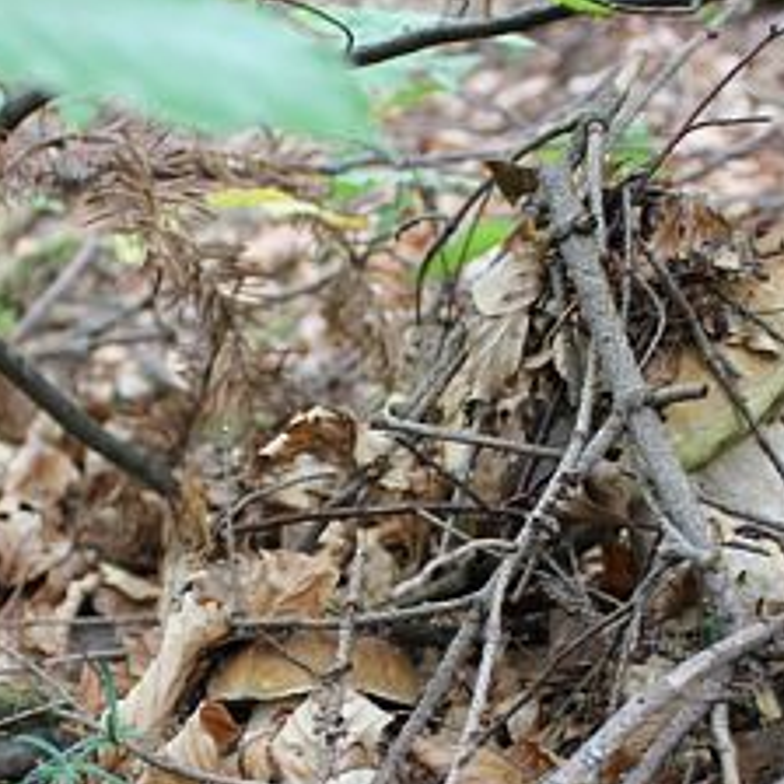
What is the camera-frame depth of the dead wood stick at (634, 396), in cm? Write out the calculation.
Edge pixels: (542, 169), (729, 631)
True span across the view ~ 17.4 cm
Span in pixels = sqrt((729 - 542)**2 + (631 - 169)**2) = 498 px
Focal length ~ 2240 px
Depth = focal length * true span / span in pixels = 2240 * 17.4 / 498 = 78.3 cm
